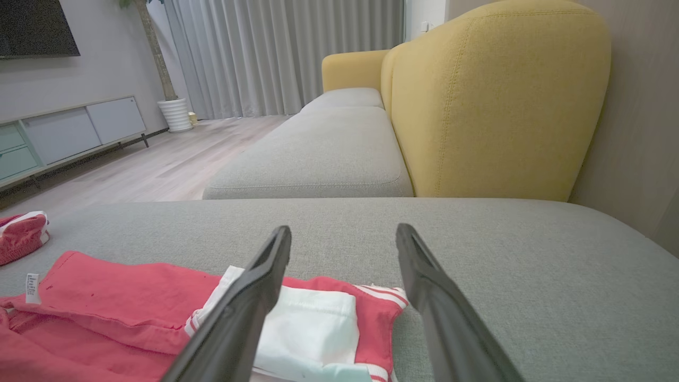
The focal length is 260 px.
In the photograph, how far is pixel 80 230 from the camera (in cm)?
44.5

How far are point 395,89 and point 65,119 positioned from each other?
7.893 feet

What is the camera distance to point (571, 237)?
33.4 centimetres

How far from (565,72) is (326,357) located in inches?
22.67

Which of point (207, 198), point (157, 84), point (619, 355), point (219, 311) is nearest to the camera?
point (219, 311)

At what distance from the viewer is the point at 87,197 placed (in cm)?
157.8

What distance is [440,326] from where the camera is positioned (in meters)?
0.07

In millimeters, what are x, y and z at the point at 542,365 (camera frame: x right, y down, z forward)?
(159, 120, 197)

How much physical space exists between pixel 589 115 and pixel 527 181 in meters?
0.15

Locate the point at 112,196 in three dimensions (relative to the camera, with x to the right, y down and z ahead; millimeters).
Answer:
(-1408, -101, 1575)

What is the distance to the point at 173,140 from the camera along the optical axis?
110.68 inches

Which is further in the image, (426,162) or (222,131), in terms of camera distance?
(222,131)

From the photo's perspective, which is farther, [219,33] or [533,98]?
[219,33]

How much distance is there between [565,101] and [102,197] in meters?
2.19

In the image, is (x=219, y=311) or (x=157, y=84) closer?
(x=219, y=311)

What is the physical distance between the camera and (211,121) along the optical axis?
3728 mm

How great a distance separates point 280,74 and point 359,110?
104.88 inches

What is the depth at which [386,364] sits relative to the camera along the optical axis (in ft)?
0.63

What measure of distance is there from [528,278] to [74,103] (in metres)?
3.42

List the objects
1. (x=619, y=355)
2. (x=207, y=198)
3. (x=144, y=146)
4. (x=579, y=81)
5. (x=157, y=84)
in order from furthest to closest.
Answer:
1. (x=157, y=84)
2. (x=144, y=146)
3. (x=207, y=198)
4. (x=579, y=81)
5. (x=619, y=355)

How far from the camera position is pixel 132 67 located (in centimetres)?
280.8

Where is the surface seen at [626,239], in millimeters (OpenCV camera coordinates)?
(388, 37, 335)

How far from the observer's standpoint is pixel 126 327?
0.23m
